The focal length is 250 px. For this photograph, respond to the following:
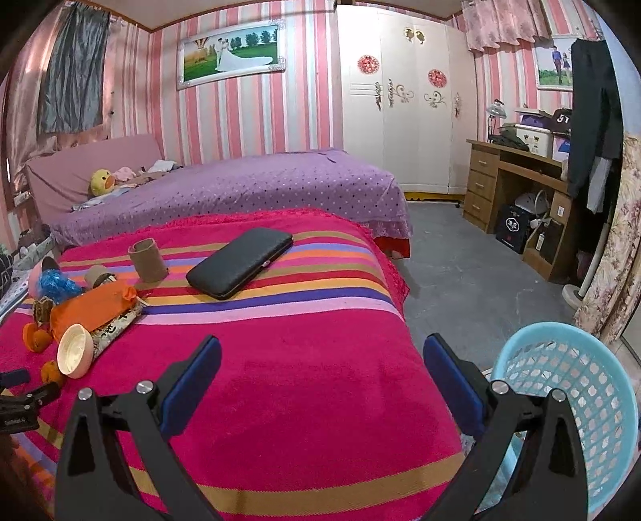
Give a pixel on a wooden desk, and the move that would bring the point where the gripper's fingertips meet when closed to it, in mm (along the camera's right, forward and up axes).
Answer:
(517, 180), offset (1542, 1286, 687)

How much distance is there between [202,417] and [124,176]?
241.4 cm

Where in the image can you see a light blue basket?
(577, 405)

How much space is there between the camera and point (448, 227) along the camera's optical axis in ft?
5.854

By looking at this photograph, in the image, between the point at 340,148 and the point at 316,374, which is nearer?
the point at 316,374

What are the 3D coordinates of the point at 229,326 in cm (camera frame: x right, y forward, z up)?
(-9.0, 22.4, -6.2)

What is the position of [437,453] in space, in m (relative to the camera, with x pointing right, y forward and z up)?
(0.077, 0.114, -0.126)

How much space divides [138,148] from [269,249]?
2844mm

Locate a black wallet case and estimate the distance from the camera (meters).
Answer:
[240,263], 0.300 meters

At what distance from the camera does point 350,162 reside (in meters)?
1.318

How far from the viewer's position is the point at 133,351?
0.606 ft

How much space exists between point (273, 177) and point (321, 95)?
206.7 centimetres

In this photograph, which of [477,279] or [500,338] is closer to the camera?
[500,338]

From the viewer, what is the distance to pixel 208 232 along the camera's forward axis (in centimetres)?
39.8

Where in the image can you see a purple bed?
(240,188)

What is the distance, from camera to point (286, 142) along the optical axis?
2599mm

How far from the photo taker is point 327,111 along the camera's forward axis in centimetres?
246.6

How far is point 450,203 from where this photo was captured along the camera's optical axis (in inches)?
93.08

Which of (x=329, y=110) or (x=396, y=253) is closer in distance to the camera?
(x=396, y=253)

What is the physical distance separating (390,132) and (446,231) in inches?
44.03

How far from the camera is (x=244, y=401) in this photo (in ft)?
0.505
